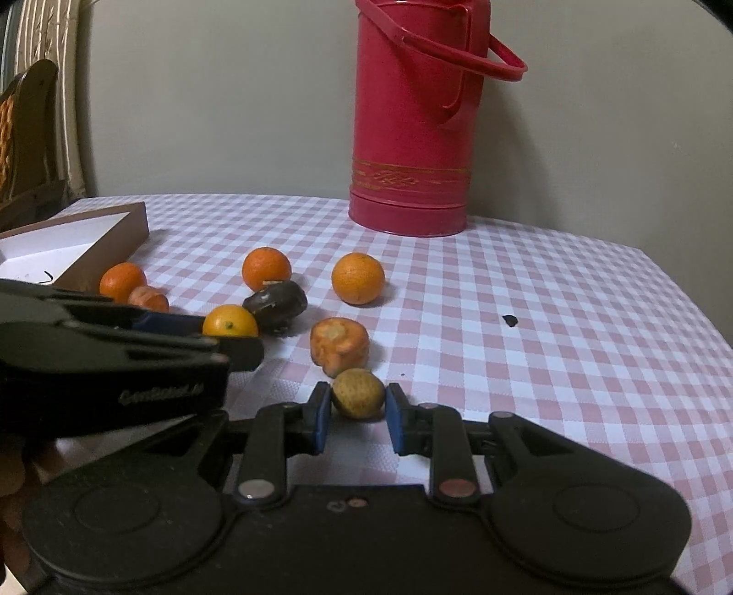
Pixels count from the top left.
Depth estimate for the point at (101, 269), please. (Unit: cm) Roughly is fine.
25
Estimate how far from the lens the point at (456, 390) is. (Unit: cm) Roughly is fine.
18
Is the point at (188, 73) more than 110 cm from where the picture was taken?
no
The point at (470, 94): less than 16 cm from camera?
no
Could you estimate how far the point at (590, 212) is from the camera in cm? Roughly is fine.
43
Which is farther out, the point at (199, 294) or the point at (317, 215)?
point at (317, 215)
